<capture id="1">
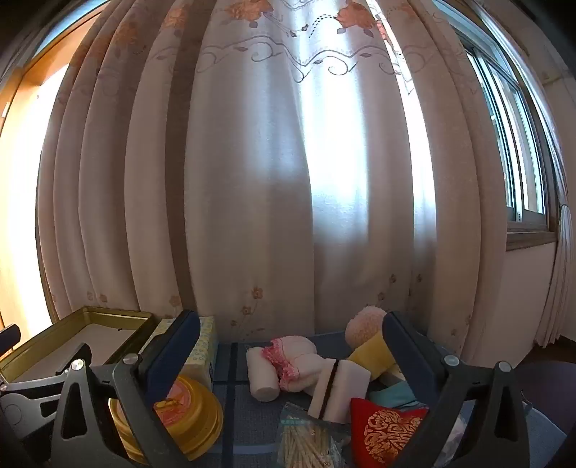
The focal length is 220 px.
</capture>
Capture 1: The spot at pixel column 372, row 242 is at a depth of 34.6 centimeters.
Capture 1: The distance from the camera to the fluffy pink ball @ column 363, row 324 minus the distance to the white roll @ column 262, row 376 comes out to 4.7 centimeters.
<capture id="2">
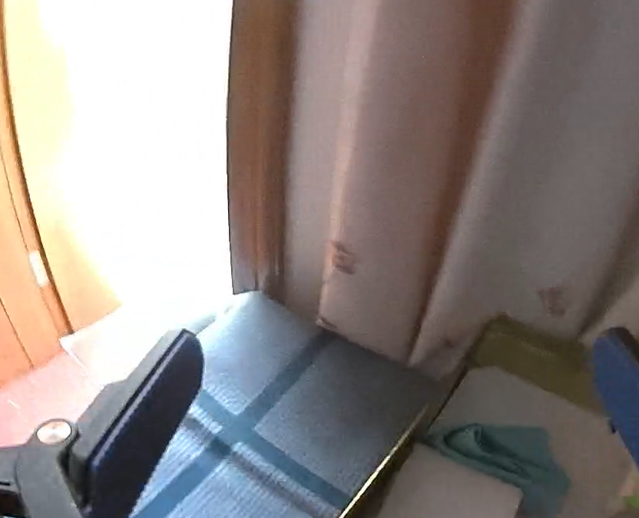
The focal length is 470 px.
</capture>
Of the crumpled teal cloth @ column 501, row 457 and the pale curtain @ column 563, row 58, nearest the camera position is the pale curtain.
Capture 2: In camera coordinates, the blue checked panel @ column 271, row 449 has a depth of 22.2 centimeters.
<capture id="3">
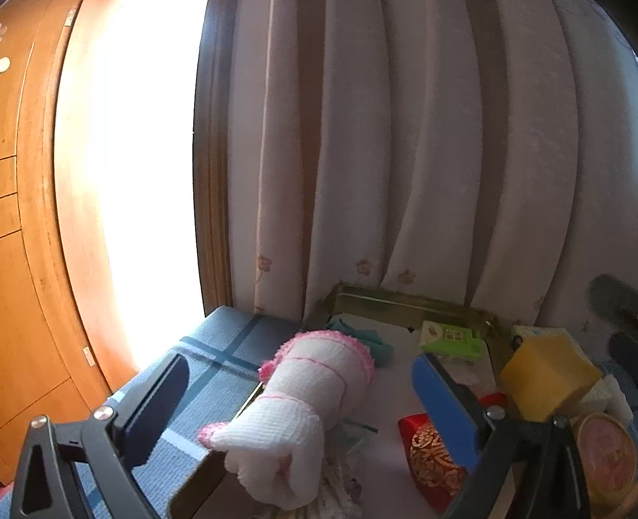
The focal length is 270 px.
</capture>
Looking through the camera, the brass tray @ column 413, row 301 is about 28.1 centimeters away.
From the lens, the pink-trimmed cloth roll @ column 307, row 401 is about 10.5 centimeters away.
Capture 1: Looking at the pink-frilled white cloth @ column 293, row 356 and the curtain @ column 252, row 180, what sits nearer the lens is the pink-frilled white cloth.
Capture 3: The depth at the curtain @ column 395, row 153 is 23.3 centimeters.
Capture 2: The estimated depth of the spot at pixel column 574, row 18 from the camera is 11.7 centimeters.
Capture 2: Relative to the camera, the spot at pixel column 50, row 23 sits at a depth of 78.5 centimeters.
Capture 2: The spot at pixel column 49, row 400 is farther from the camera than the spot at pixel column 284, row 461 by 68.6 centimeters.
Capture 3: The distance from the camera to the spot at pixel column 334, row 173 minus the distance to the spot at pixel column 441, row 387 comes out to 15.6 centimeters.
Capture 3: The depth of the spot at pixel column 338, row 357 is 13.3 centimeters.
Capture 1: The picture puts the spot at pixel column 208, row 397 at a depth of 15.5 centimeters.
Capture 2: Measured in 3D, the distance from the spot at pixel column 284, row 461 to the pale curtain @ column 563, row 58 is 21.0 centimeters.
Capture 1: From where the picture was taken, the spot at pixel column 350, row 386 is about 15.5 centimeters away.
